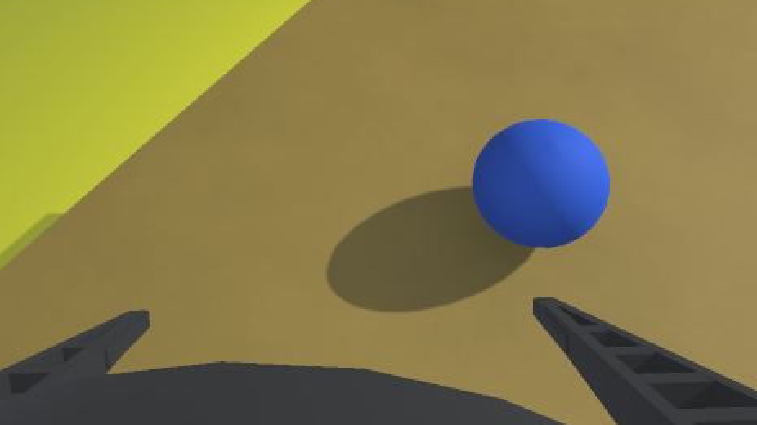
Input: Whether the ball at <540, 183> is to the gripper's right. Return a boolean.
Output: True
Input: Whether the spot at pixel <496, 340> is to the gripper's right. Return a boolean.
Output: True
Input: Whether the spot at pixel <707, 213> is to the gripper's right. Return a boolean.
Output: True
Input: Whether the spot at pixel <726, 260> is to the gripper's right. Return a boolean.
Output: True
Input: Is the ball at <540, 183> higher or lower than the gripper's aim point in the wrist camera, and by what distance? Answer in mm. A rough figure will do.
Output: Up by 31mm
